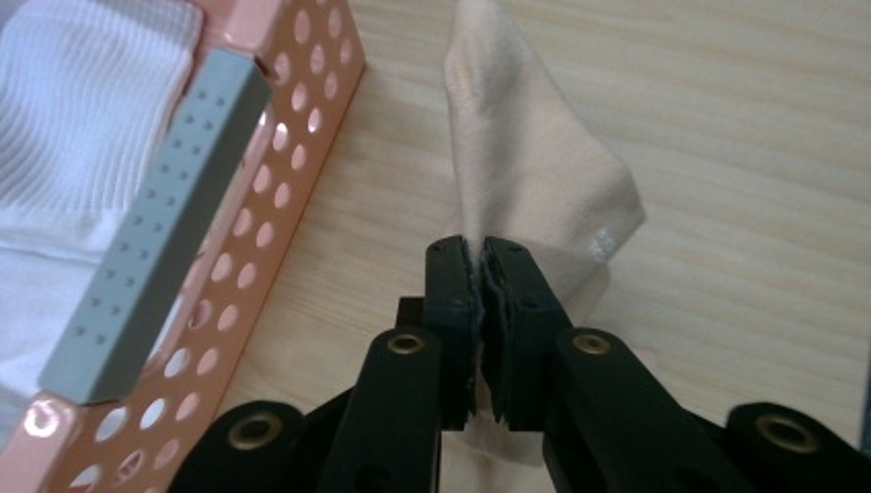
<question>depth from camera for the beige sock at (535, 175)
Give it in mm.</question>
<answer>The camera is 131 millimetres from the beige sock at (535, 175).</answer>
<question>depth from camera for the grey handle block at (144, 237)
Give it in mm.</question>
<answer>The camera is 90 millimetres from the grey handle block at (144, 237).</answer>
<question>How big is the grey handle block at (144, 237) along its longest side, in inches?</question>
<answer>Probably 3.0 inches.</answer>
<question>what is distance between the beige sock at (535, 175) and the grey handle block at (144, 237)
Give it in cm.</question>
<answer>Estimated: 9.9 centimetres.</answer>
